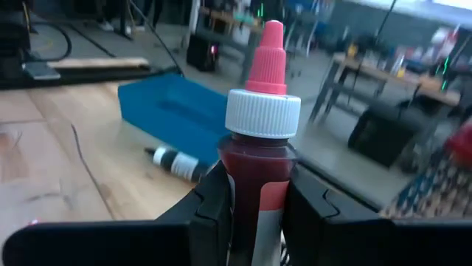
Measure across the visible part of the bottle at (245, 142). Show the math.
True span ≈ 2.5 cm
Endpoints: (220, 140), (291, 146)
Span in pixels = √((291 - 220)² + (146 - 140)²) = 71 px
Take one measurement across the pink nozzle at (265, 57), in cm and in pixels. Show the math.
True span ≈ 1.1 cm
Endpoints: (254, 57), (285, 57)
Span in pixels = 285 - 254 = 31 px
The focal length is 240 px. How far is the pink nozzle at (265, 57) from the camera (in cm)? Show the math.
Distance = focal length × true span / span in pixels = 240 × 1.1 / 31 = 8.5 cm
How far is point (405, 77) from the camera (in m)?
2.384
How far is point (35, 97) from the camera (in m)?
0.504
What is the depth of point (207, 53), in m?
3.553
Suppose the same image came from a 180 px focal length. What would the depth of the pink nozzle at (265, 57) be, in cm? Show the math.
Distance = focal length × true span / span in pixels = 180 × 1.1 / 31 = 6.4 cm
